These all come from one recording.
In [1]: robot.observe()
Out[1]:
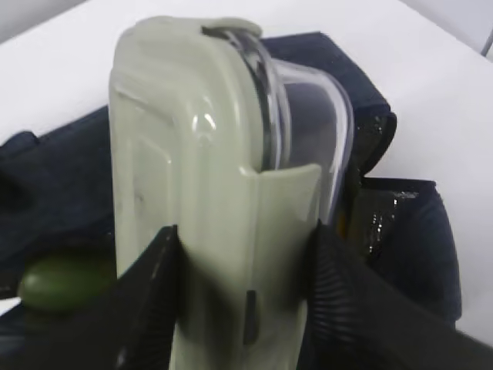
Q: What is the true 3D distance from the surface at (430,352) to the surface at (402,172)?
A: 12.0 in
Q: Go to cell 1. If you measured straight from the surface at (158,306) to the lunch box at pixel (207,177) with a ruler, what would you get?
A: 1.3 in
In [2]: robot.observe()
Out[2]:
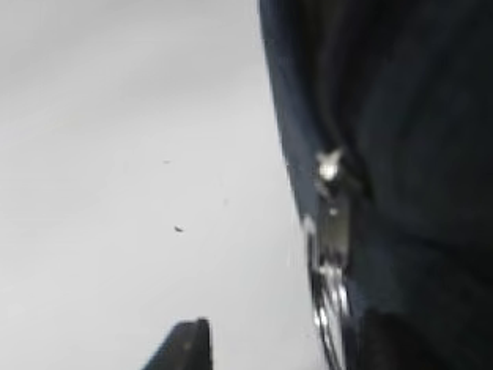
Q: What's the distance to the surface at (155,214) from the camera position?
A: 8.6 in
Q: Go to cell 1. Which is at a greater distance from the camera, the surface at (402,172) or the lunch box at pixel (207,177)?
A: the surface at (402,172)
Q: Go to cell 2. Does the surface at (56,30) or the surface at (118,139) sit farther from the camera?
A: the surface at (56,30)
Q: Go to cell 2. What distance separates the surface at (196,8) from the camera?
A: 10.8 in
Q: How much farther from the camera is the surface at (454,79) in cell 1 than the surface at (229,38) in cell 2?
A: 5.0 in
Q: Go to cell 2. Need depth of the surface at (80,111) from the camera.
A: 9.8 in
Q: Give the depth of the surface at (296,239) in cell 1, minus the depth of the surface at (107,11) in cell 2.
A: -7.0 in
